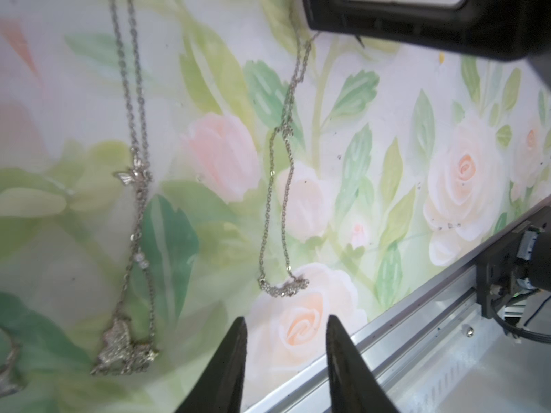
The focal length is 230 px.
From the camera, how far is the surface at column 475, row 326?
0.243 m
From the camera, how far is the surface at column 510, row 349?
0.296 m
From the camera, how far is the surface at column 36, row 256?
0.088 m
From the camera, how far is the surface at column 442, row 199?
0.194 m
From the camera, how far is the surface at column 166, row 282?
0.107 m
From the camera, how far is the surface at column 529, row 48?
0.064 m
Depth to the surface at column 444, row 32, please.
0.075 m
